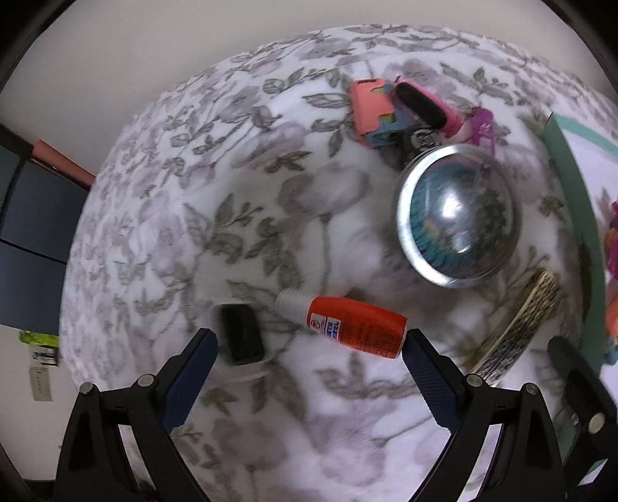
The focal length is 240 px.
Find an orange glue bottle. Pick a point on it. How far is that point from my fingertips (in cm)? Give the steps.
Where the fingertips would meet: pixel (307, 327), depth ≈ 13.1 cm
Orange glue bottle: pixel (363, 326), depth ≈ 10.9 cm
Ahead = object depth - fingertip depth = 10.9 - 13.1 = -2.2 cm
Right of the fingertips ≈ 2.7 cm
Down from the fingertips ≈ -0.5 cm
Straight-line distance = √(ahead² + right² + down²) = √((-2.2)² + 2.7² + (-0.5)²) = 3.5 cm
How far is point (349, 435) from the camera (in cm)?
11.7
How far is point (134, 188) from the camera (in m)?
0.27
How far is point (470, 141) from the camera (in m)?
0.13
